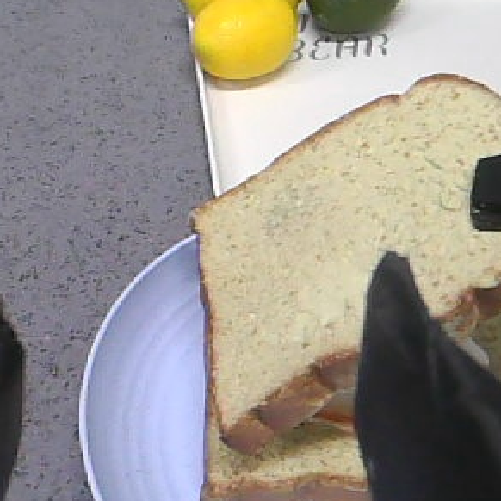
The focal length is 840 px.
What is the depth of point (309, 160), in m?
0.351
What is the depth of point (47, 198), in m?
0.484
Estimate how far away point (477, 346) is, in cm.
36.8
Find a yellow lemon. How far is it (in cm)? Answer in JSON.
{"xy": [245, 35], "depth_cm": 53.8}
